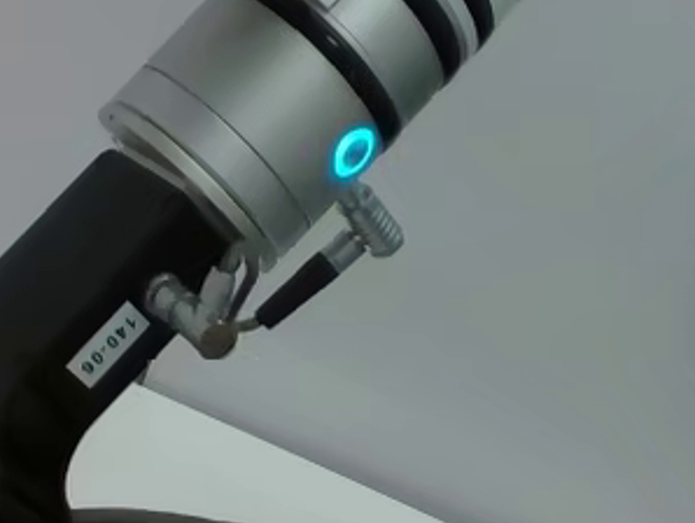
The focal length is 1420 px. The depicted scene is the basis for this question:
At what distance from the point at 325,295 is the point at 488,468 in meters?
0.136

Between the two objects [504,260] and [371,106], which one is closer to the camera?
[371,106]

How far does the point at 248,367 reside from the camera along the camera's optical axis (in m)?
0.827

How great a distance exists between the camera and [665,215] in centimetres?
78.1

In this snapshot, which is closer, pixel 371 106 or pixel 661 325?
pixel 371 106

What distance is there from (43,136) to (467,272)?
0.854 ft

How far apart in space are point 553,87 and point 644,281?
11.7 centimetres

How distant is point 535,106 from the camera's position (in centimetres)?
78.6

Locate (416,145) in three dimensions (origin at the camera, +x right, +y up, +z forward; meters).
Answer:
(0.038, 0.064, 0.799)

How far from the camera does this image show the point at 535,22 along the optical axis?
0.782 metres

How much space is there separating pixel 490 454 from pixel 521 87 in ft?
0.675

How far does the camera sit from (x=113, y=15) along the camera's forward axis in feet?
2.682

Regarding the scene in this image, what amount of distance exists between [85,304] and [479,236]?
451mm

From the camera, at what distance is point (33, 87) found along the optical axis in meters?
0.830

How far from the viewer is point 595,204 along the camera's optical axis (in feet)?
2.580

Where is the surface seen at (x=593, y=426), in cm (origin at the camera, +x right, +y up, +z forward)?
(13.7, -9.2, 79.8)

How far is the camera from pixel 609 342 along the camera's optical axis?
79.2 cm

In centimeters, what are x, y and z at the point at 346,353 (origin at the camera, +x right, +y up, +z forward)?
(-0.1, -5.3, 81.7)

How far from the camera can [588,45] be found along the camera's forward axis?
2.555 feet

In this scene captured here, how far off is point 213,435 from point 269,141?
1.410 ft
